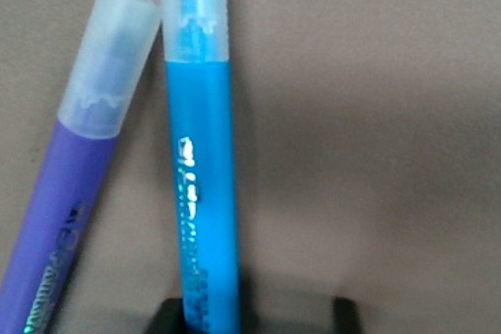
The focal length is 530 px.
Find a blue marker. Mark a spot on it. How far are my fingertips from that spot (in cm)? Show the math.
Where the fingertips would meet: at (264, 331), depth ~ 16.4 cm
Blue marker: at (197, 206), depth ~ 12.7 cm
Ahead = object depth - fingertip depth = 12.7 - 16.4 = -3.7 cm
Right of the fingertips ~ -1.3 cm
Down from the fingertips ~ -4.4 cm
Distance = sqrt(ahead**2 + right**2 + down**2) = sqrt((-3.7)**2 + (-1.3)**2 + (-4.4)**2) = 5.9 cm
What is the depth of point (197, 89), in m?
0.119
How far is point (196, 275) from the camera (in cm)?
13.2
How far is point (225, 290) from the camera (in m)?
0.134
